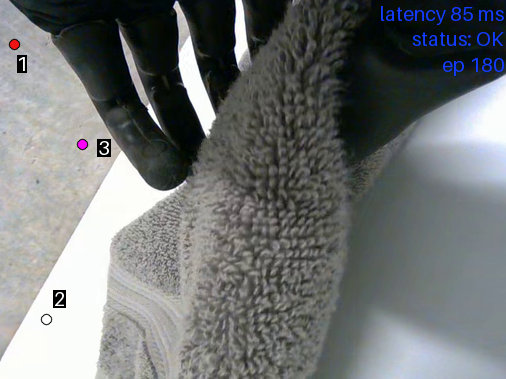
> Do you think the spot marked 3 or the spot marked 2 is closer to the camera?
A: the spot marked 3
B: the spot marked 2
B
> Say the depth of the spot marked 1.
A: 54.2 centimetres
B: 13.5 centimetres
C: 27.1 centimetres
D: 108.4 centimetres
A
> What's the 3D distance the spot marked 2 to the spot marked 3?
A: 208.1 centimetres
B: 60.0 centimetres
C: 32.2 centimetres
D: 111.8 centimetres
C
